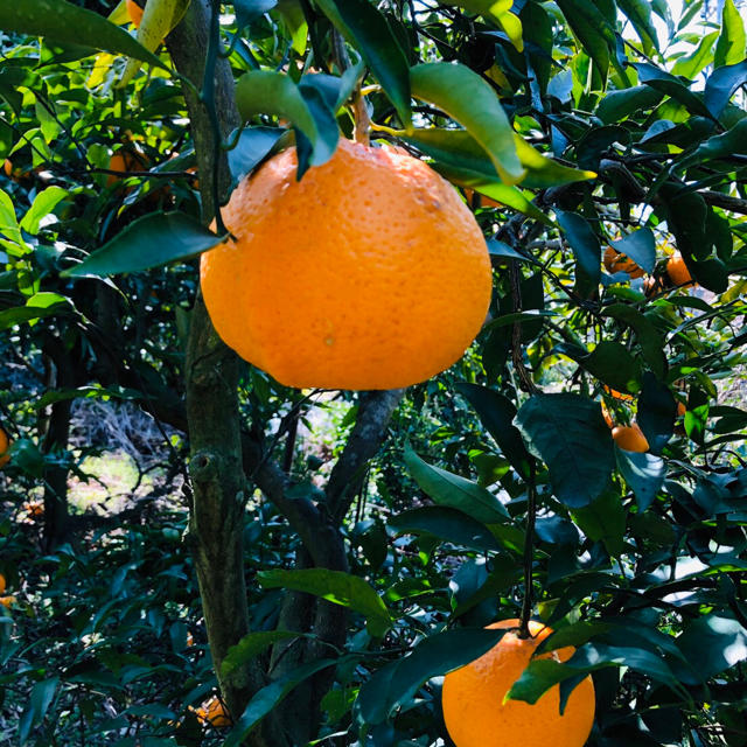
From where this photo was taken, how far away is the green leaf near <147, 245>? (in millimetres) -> 321
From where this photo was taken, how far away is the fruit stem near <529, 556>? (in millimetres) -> 468
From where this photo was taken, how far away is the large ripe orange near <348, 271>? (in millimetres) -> 358
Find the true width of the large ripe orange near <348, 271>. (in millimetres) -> 96
